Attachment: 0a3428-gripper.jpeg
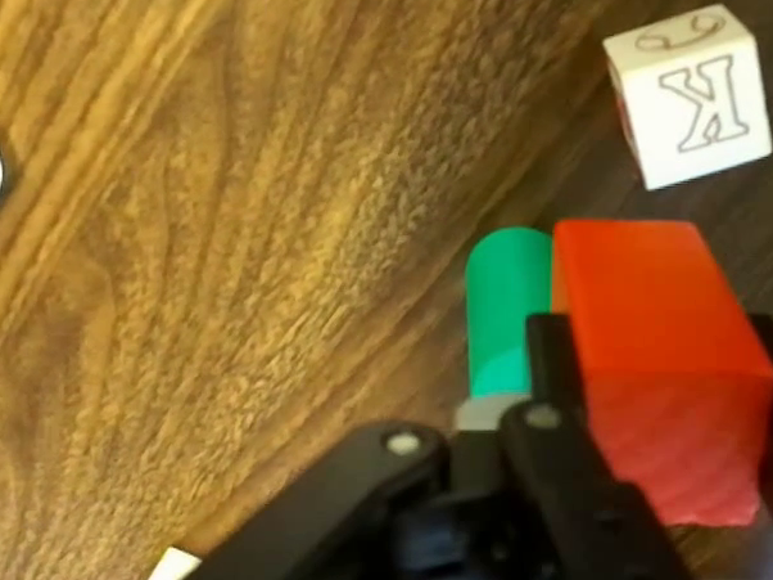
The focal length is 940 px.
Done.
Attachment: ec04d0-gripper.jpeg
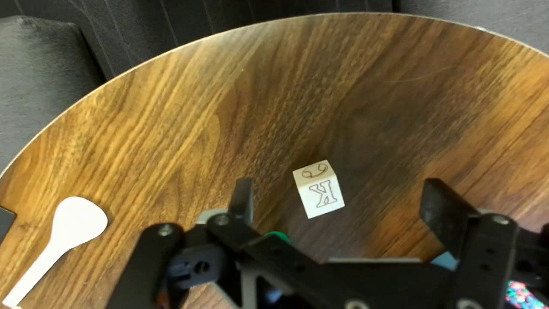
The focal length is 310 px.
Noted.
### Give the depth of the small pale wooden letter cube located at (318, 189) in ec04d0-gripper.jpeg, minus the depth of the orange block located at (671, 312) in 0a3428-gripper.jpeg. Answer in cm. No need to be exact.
8cm.

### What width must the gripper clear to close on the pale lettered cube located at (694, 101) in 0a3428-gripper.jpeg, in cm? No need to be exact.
3cm.

